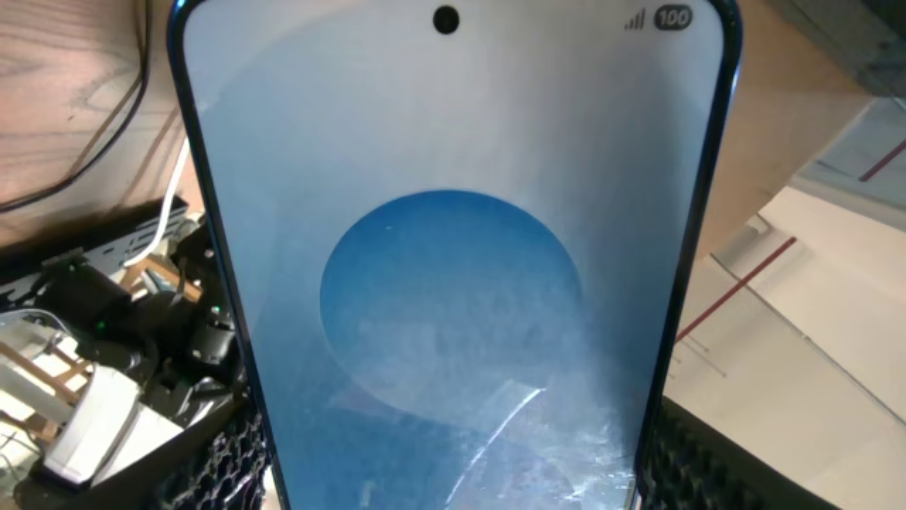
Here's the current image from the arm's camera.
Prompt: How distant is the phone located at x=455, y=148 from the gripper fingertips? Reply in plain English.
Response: Looks like 57 mm.

